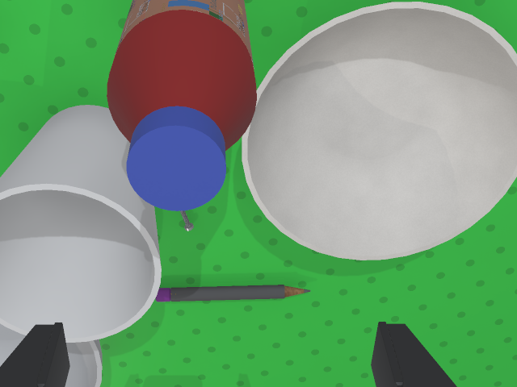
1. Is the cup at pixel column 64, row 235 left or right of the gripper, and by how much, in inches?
4 in to the left.
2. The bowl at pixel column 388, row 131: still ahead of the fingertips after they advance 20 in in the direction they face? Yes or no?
no
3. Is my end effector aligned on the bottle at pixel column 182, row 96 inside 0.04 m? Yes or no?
yes
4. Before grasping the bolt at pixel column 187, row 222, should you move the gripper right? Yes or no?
no
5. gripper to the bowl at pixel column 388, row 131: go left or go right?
It's right for the bowl at pixel column 388, row 131.
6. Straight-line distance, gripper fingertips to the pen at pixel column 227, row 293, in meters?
Distance is 0.31 m.
